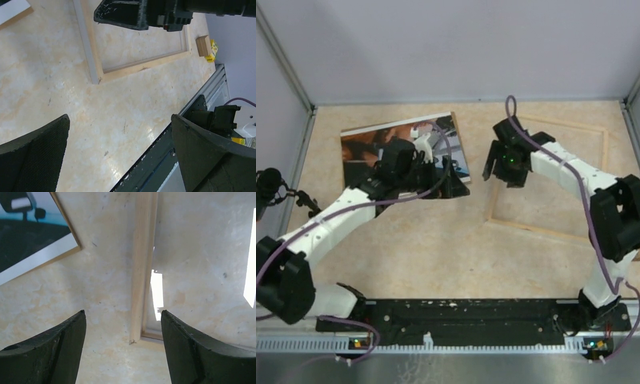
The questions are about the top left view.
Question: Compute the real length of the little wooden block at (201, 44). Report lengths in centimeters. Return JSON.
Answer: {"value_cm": 6.7}

